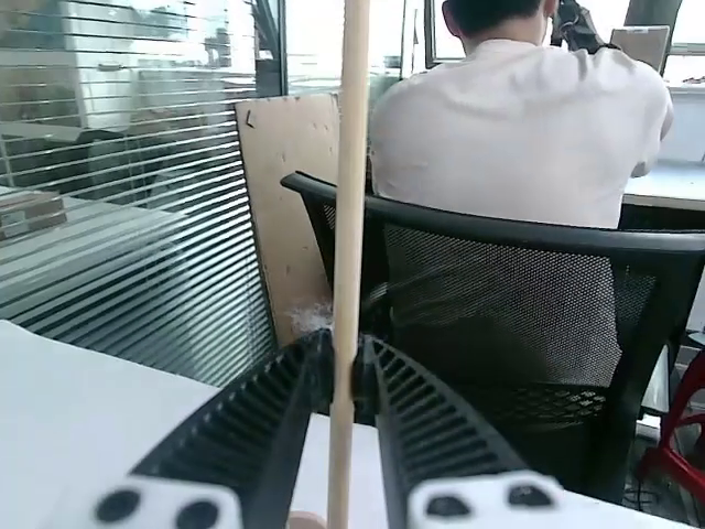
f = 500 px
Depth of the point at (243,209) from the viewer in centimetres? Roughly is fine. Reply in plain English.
I'd estimate 124 cm.
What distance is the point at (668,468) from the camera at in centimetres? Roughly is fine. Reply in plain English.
Approximately 129 cm.
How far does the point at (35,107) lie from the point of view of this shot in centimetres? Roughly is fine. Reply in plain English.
Roughly 79 cm.
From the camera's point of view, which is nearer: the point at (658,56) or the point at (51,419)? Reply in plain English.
Looks like the point at (51,419).
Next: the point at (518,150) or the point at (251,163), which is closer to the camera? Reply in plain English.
The point at (518,150) is closer.
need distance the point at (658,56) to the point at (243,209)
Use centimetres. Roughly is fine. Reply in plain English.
My estimate is 153 cm.
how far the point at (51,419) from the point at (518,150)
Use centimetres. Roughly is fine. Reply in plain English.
Approximately 63 cm.
